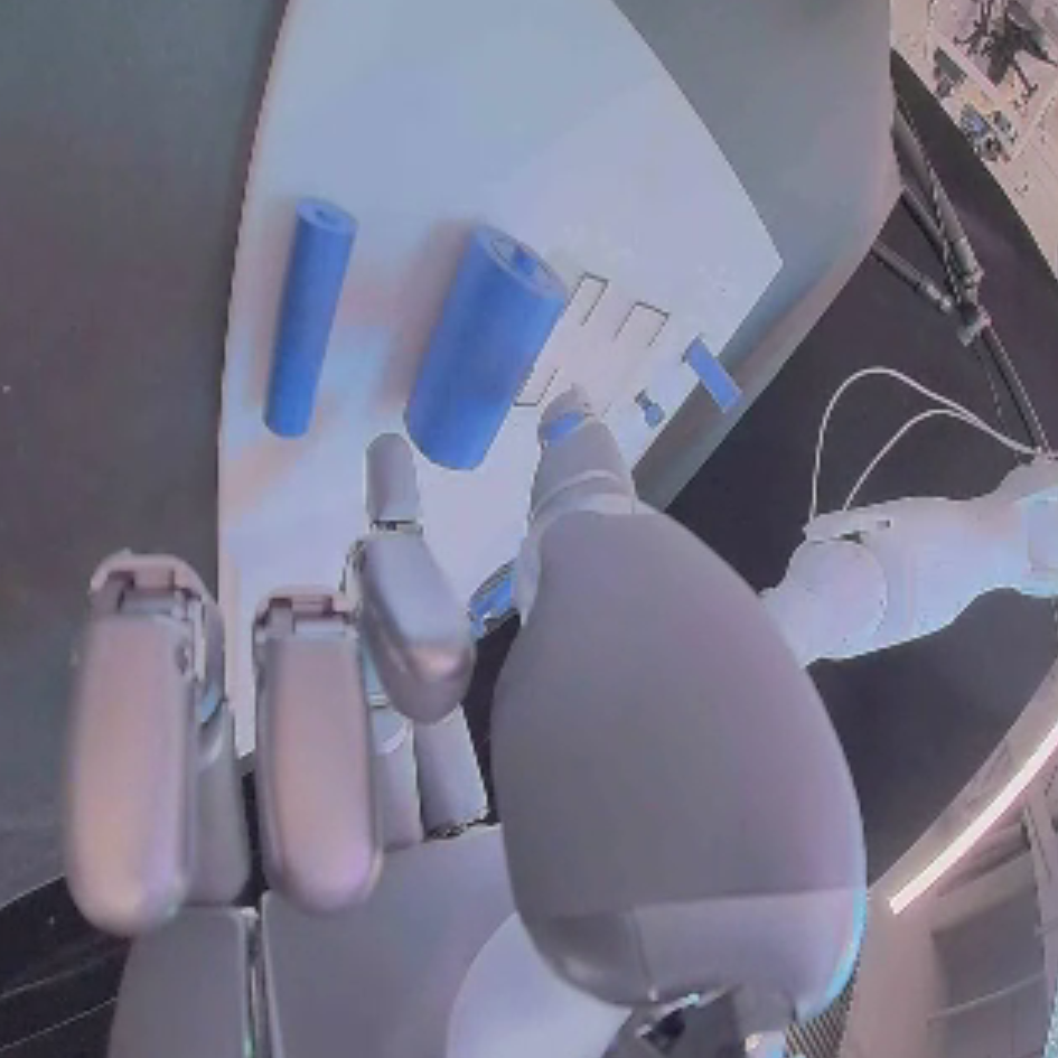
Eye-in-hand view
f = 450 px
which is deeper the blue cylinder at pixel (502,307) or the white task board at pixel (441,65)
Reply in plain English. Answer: Probably the blue cylinder.
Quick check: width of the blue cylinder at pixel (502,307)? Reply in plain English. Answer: Close to 2.9 centimeters.
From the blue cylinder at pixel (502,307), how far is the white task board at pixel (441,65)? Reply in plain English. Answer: That's roughly 5.3 centimeters.
